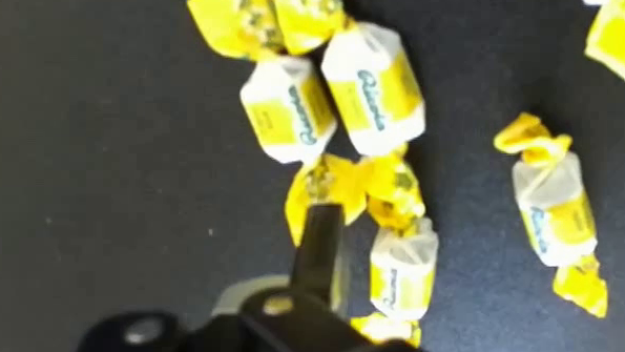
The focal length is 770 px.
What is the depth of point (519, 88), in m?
0.169
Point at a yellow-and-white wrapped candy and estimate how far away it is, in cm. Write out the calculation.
Position in the image: (556, 213)
Opposite edges: (525, 229), (589, 205)
Apparent size = √((589 - 525)² + (229 - 205)²) = 68 px
True size ≈ 1.5 cm
Distance from the camera = focal length · true size / apparent size = 770 · 1.5 / 68 = 17.0 cm
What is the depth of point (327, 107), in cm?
17.0
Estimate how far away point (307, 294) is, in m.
0.122
